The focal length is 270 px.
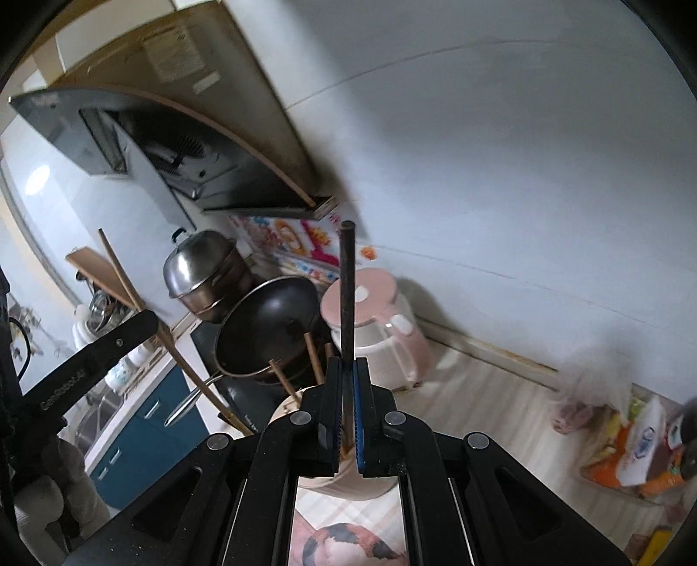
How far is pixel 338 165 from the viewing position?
40.5 centimetres

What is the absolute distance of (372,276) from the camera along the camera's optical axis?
1.467 feet

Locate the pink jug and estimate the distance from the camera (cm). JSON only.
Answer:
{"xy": [374, 331], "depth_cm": 40.2}

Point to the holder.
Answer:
(331, 479)

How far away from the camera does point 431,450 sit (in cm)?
6.2

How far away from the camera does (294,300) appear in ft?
2.348

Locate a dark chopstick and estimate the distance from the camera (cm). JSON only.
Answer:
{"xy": [347, 287], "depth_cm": 10.6}

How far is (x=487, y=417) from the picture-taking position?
16.23 inches

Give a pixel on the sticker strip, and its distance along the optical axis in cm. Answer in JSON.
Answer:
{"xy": [296, 244], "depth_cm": 76.7}

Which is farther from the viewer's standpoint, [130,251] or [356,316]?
[130,251]

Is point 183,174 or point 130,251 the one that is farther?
point 130,251

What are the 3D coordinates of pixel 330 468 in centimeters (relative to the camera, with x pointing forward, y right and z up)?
(6.5, -0.5, -4.9)

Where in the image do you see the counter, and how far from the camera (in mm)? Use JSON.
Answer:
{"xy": [479, 392], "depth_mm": 455}

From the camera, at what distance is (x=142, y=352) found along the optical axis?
0.921m

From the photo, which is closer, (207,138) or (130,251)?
(207,138)

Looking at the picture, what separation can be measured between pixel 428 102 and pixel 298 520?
27.42 inches

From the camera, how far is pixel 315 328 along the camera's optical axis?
58.6cm

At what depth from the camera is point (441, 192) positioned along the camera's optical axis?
0.315 m

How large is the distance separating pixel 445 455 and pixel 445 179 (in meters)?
0.314

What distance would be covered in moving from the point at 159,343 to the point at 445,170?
1.246m

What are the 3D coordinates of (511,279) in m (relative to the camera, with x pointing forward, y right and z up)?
(0.329, 0.233, 0.023)

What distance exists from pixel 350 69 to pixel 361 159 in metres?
0.142

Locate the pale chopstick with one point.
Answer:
(122, 278)
